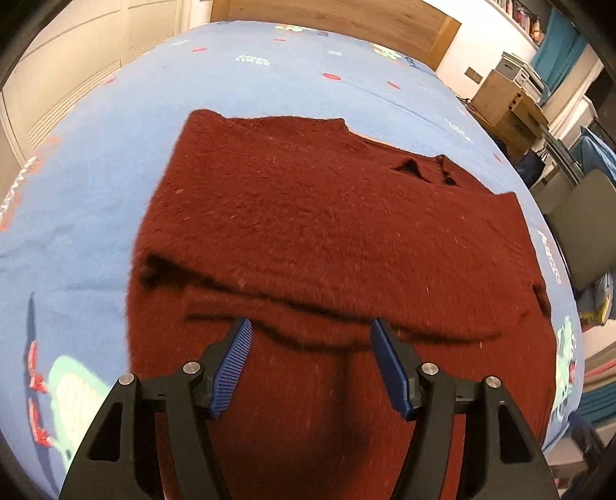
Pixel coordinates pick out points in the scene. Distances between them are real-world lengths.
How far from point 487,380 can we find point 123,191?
354 mm

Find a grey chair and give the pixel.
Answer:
(581,222)

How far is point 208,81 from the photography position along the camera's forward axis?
0.364 m

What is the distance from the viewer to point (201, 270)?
0.146m

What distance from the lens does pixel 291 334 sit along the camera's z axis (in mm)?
154

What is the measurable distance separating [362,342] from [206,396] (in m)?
0.121

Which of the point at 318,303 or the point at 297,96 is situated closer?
the point at 318,303

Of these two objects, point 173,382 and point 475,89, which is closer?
point 173,382

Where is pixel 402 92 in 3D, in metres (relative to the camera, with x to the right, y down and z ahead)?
(0.301, -0.537, 0.582)

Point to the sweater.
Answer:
(327,215)

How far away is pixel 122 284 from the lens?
0.569 ft

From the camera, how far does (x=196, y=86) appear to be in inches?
13.72

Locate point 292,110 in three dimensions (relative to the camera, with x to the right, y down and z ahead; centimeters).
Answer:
(-3.0, -25.4, 35.0)

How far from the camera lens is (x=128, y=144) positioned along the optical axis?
0.815 feet

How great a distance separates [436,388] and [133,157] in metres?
0.384

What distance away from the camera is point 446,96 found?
0.805 metres

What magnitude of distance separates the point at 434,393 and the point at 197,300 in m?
0.145

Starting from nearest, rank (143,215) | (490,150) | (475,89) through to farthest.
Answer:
(143,215), (490,150), (475,89)

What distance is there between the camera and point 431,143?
43.3cm
